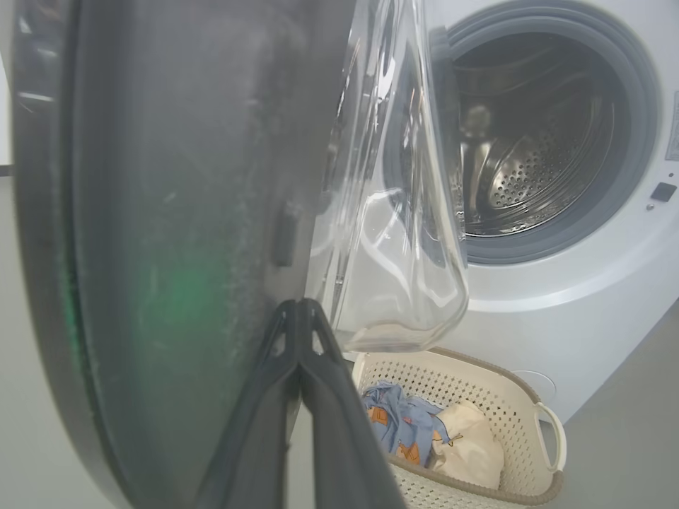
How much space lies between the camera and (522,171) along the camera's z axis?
1.645 feet

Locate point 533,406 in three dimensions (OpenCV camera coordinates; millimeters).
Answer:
(289, 229, 551)

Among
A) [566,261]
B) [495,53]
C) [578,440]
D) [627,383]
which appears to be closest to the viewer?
[495,53]

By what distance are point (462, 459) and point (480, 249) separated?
306 millimetres

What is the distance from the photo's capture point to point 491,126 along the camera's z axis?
48.0 cm

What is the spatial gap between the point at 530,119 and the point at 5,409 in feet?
2.844

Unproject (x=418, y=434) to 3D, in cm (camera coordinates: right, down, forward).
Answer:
(11.2, 26.0, 52.1)

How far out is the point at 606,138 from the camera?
43.8 centimetres

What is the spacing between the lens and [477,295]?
58.1cm

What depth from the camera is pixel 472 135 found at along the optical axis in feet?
1.612

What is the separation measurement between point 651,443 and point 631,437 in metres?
0.037

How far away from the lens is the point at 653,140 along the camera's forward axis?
43.0cm

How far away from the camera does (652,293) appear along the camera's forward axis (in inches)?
19.77

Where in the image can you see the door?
[174, 248]

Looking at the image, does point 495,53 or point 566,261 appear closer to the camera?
point 495,53

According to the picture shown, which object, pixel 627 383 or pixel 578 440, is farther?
pixel 627 383

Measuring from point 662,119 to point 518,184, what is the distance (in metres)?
0.166

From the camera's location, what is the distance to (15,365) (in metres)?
0.547
